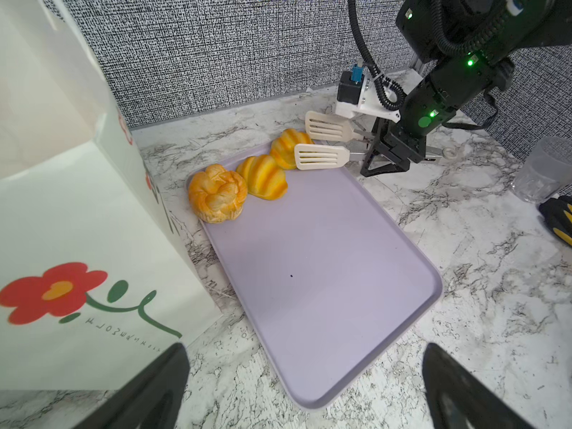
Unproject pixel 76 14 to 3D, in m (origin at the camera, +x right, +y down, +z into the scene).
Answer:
(-0.305, -0.274, 0.376)

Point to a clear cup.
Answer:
(551, 167)

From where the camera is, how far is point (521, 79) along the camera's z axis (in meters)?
0.493

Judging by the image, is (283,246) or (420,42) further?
(283,246)

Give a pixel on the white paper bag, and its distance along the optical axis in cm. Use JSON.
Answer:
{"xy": [42, 223], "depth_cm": 10.0}

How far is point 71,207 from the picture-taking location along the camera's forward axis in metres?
0.104

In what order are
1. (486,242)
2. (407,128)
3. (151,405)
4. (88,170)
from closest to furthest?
(151,405) → (88,170) → (407,128) → (486,242)

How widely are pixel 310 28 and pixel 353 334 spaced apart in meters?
0.569

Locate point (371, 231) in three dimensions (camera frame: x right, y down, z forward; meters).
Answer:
(0.142, 0.026, 0.383)

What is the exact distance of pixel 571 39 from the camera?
183mm

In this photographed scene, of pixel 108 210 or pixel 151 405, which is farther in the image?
pixel 108 210

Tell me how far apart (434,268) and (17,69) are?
50.1cm

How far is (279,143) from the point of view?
0.418 metres

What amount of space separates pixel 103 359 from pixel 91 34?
45.1cm

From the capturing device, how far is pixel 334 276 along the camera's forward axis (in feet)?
1.121

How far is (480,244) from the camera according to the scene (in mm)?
386

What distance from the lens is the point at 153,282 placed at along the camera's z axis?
0.171 metres

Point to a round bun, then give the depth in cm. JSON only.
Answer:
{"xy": [217, 193], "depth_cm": 35.4}

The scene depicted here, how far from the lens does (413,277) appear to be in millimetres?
348

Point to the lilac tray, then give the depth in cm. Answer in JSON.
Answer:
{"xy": [320, 279], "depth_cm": 33.9}

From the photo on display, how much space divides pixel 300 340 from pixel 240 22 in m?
0.527
